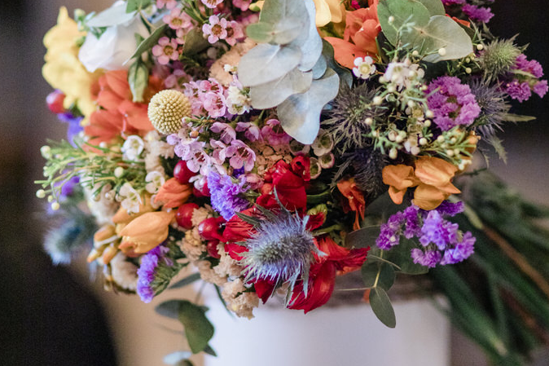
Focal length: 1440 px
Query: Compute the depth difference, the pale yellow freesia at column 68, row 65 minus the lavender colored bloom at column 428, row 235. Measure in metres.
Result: 0.112 metres
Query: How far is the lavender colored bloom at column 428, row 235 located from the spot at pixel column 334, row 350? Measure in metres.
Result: 0.152 metres
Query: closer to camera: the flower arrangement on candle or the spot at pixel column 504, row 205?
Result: The flower arrangement on candle
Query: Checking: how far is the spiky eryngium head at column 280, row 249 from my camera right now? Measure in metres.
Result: 0.632 metres
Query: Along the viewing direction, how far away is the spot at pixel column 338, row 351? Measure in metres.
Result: 0.769 metres
